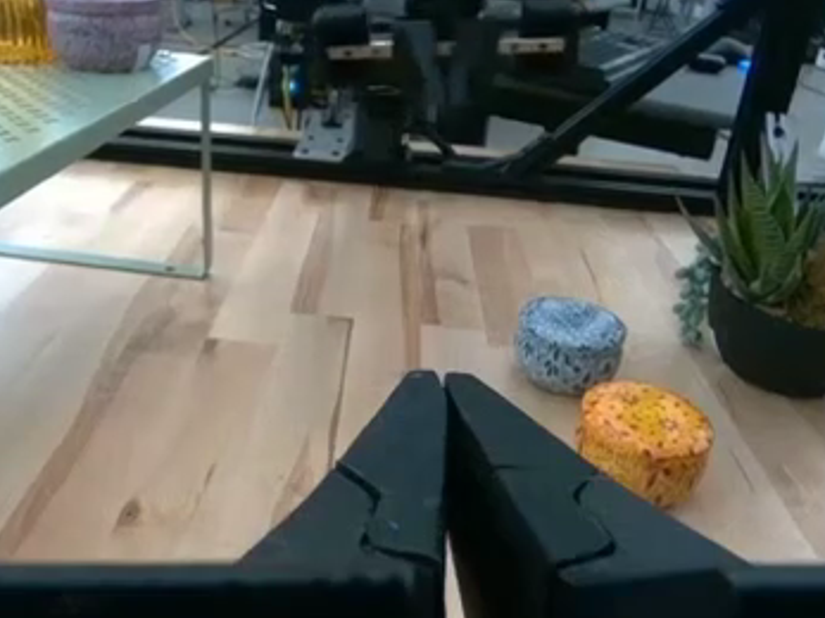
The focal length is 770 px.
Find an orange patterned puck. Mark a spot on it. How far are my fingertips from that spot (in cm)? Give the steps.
Where the fingertips would meet: at (444, 404), depth ~ 11.0 cm
Orange patterned puck: at (643, 431), depth ~ 36.1 cm
Forward = object depth - fingertip depth = 36.1 - 11.0 = 25.1 cm
Right of the fingertips ~ 11.7 cm
Down from the fingertips ~ 5.7 cm
Distance = sqrt(forward**2 + right**2 + down**2) = sqrt(25.1**2 + 11.7**2 + 5.7**2) = 28.3 cm
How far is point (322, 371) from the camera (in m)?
0.462
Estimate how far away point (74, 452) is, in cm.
38.4
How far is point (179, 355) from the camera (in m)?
0.468
